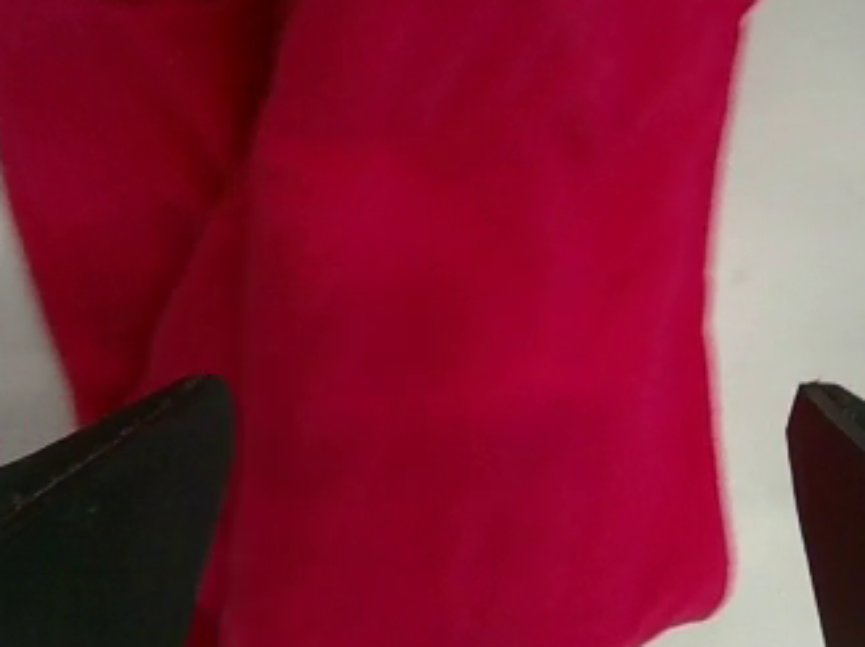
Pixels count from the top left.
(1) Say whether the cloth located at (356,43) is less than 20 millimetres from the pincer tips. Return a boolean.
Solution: false
